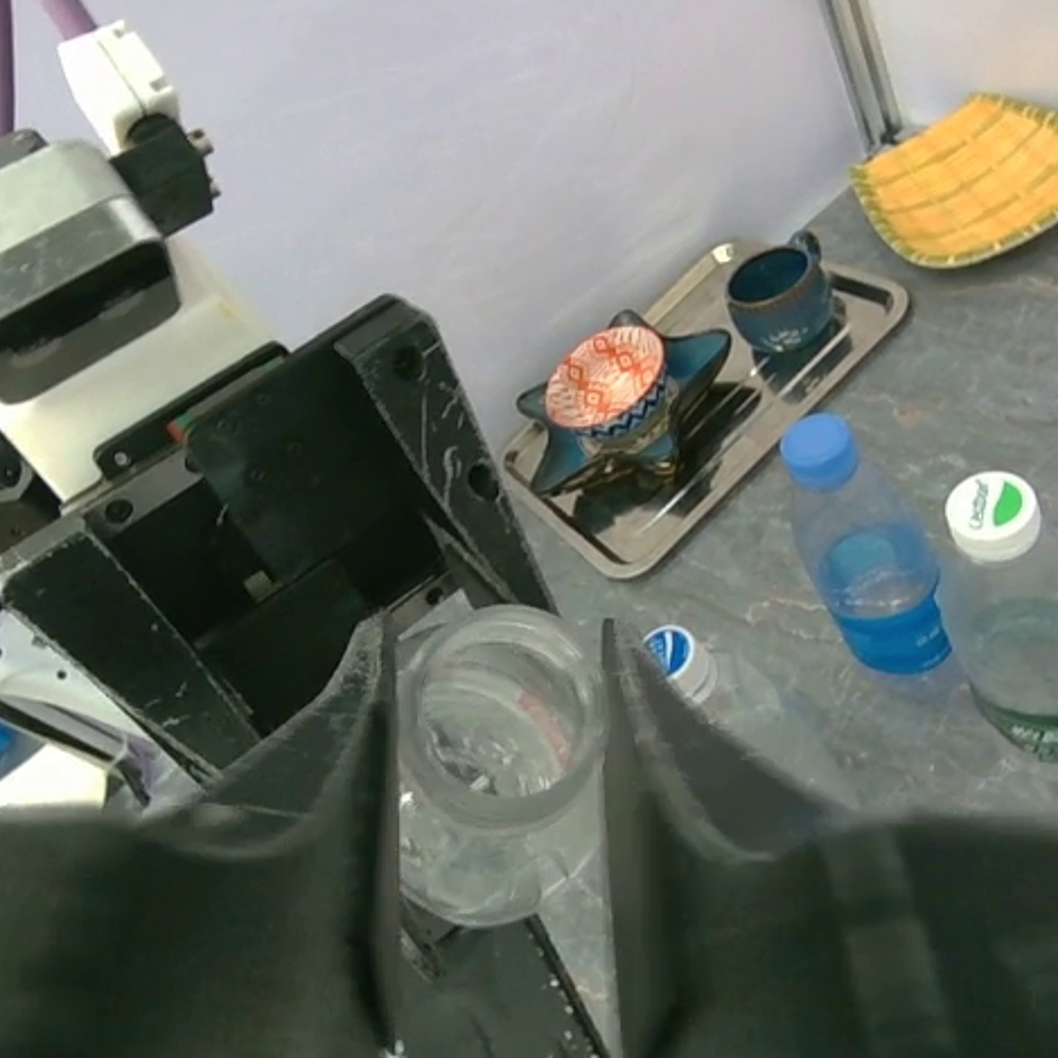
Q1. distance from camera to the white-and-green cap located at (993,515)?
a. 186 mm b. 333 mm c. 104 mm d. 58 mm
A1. b.

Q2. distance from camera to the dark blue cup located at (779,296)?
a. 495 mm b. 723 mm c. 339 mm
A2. b.

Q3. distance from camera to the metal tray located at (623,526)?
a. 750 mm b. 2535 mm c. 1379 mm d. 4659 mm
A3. a.

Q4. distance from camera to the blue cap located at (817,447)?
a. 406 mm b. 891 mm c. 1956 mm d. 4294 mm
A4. a.

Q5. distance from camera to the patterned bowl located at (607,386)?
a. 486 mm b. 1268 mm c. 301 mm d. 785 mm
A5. d.

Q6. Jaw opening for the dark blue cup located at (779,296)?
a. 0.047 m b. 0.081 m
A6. b.

